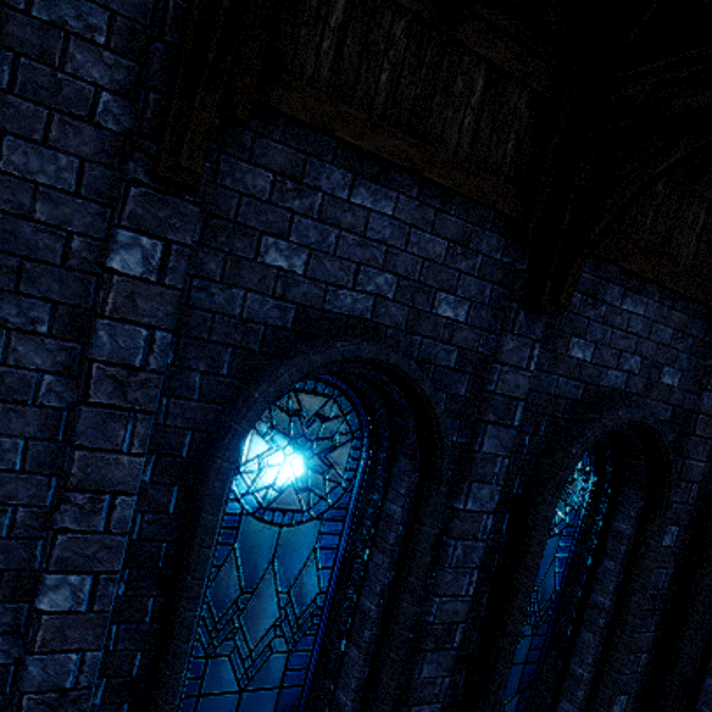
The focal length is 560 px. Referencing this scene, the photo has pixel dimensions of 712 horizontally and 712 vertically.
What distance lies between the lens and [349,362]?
3.68m

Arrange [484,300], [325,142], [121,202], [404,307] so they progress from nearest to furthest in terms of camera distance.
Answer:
1. [121,202]
2. [325,142]
3. [404,307]
4. [484,300]

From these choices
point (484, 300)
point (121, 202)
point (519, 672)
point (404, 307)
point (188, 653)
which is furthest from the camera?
point (519, 672)

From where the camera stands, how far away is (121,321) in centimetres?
294

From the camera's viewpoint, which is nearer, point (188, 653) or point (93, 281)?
point (93, 281)

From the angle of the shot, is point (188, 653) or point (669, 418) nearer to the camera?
point (188, 653)

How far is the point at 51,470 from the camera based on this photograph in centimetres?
288

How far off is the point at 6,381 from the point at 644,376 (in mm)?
5487

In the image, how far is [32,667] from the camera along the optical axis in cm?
289

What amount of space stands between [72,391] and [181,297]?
81 cm

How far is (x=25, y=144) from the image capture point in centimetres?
264

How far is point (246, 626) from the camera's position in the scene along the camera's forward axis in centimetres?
416

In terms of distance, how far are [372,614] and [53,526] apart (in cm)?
249

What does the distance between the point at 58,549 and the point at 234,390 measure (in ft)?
4.43

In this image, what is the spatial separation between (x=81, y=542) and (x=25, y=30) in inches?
104

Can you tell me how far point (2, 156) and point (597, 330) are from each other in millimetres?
4740

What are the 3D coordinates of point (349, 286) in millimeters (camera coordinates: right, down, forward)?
(-59, -459, 3803)

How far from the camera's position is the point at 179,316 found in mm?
3182

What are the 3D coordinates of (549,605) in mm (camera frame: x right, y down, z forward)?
(2038, 2685, 6209)

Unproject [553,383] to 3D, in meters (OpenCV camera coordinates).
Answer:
(1.66, 0.24, 5.08)

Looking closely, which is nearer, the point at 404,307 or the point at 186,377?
the point at 186,377

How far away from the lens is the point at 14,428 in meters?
2.76

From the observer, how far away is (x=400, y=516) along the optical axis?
168 inches
